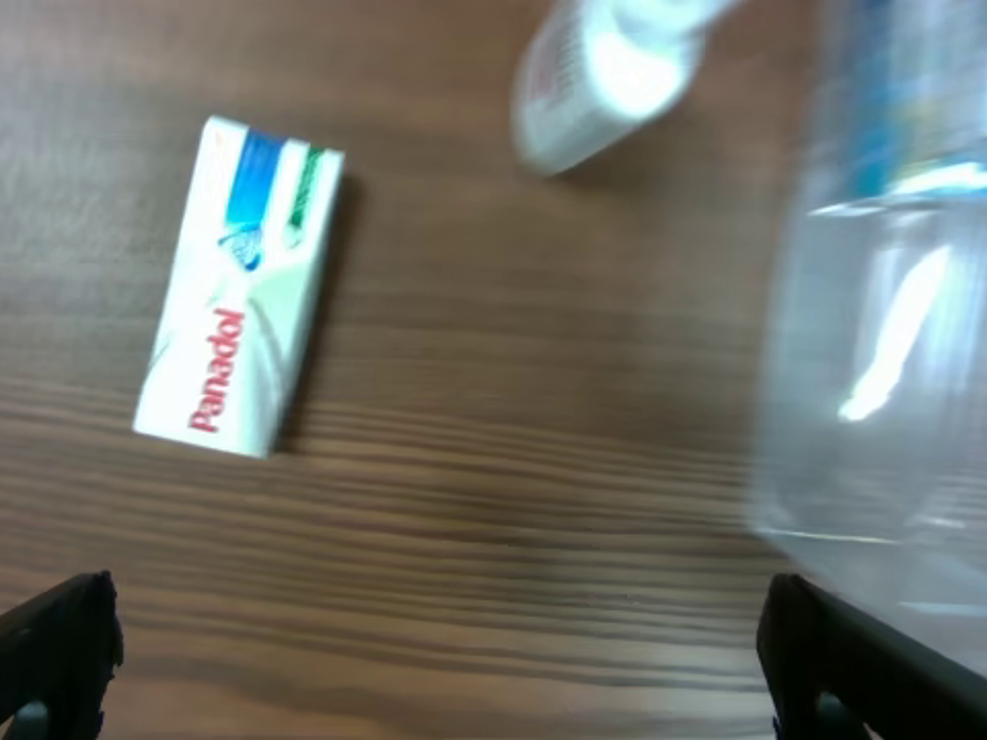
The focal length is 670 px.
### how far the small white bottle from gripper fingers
The fingertips are 6.4 in from the small white bottle.

